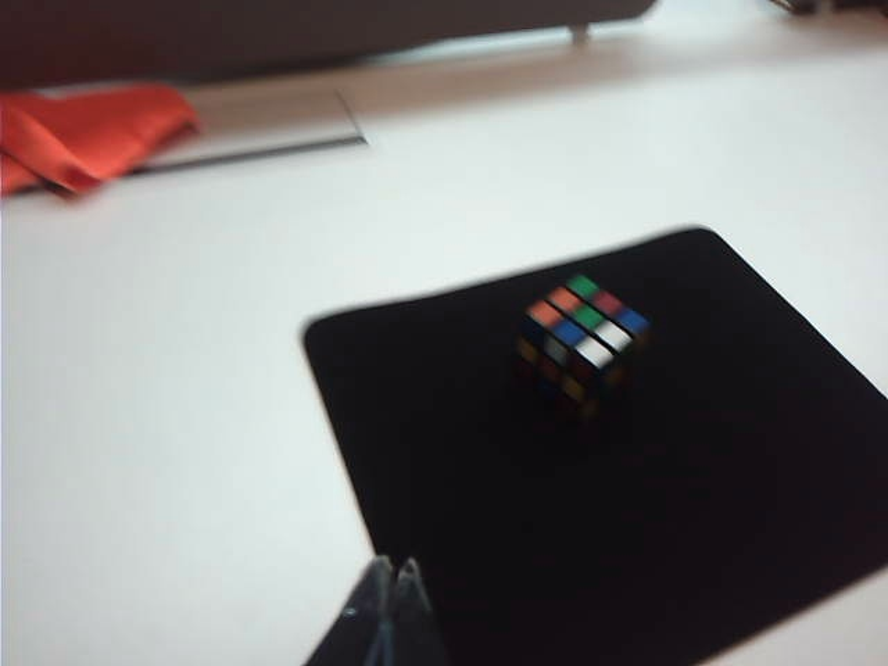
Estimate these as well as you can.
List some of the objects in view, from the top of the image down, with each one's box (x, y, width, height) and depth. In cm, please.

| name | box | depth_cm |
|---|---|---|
| orange cloth | [0, 85, 197, 109] | 53.6 |
| black mouse pad | [305, 230, 583, 436] | 38.5 |
| rubik's cube | [516, 275, 133, 144] | 37.3 |

